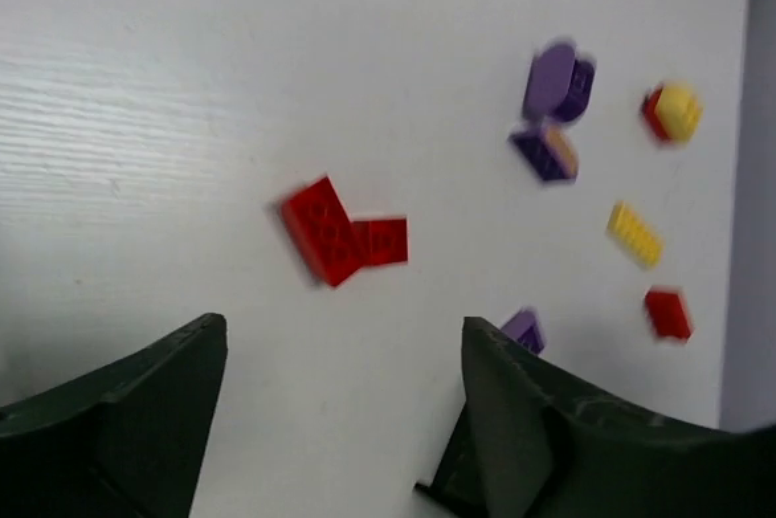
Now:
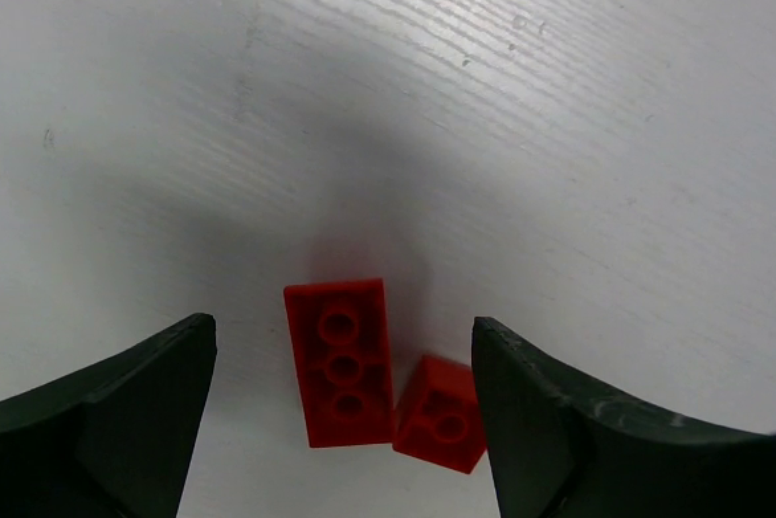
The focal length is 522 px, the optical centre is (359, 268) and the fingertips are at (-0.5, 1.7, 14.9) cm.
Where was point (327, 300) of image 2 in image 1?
[308, 195]
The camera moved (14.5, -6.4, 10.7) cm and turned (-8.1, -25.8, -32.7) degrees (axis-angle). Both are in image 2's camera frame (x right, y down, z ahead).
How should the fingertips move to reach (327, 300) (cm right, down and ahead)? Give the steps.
Match in image 1: (308, 195)
Lens distortion: small
With the camera's turn undone = (308, 195) rotated by (8.1, 25.8, 32.7) degrees = (618, 165)
Disparity in x = 618 - 327 = 291 px
Pixels from centre = 618 - 359 = 259 px
Depth = (focal length × move right - pixels from centre × move ahead) / disparity = (522 × 14.5 - 259 × 10.7) / 291 = (7569 - 2771.3) / 291 = 4797.7 / 291 = 16.5 cm
Right of the camera = (x - centre x) × depth / focal length = (327 - 359) × 16.5 / 522 = -1.0 cm
Down from the camera = (y - centre y) × depth / focal length = (300 - 268) × 16.5 / 522 = 1.0 cm
From the fingertips = (right, down, depth) - fingertips = (-1.0, 1.0, 16.5) - (-0.5, 1.7, 14.9) = (-0.5, -0.7, 1.6) cm
Between the fingers? maybe
